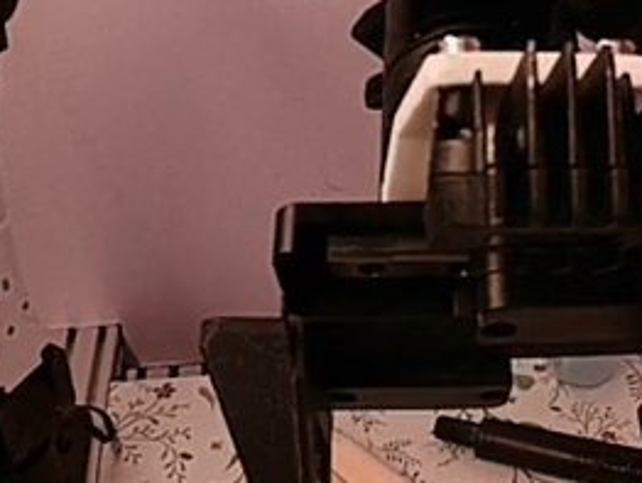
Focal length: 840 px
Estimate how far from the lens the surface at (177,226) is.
roughly 28.8 inches
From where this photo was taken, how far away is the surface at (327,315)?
roughly 7.5 inches
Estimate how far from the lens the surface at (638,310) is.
roughly 6.4 inches
